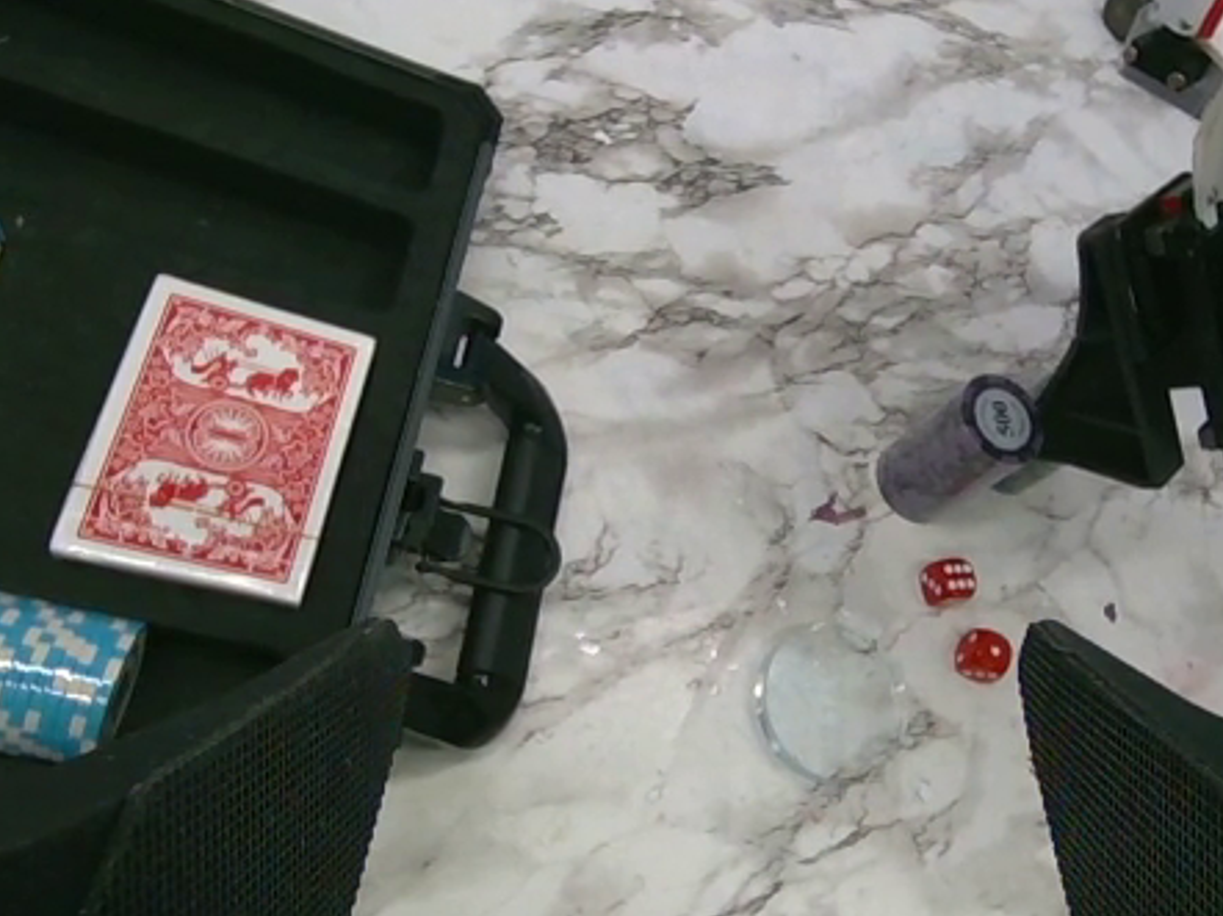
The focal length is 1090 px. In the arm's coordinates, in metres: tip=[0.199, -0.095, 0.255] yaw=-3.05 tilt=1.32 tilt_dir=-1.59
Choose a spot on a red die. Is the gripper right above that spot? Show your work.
Red die: at (986, 654)
Spot straight below the gripper: (441, 850)
Gap right in the image ≈ 0.209 m
Gap up in the image ≈ 0.086 m
Image right, in the arm's axes = (cos(yaw), sin(yaw)) = (cos(-3.05), sin(-3.05)) = (-0.996, -0.091)
Image up, in the arm's axes = (-sin(yaw), cos(yaw)) = (0.091, -0.996)
Move = gap right × image right + gap up × image up = 0.209 × (-0.996, -0.091) + 0.086 × (0.091, -0.996) = (-0.200, -0.105) m
Goal = tip + move = (0.199, -0.095) + (-0.200, -0.105) = (-0.001, -0.200) m
Length of the move = √((-0.200)² + (-0.105)²) = 0.226 m
Lined up (within 0.02 m)? 0.226 ≥ 0.02, so no
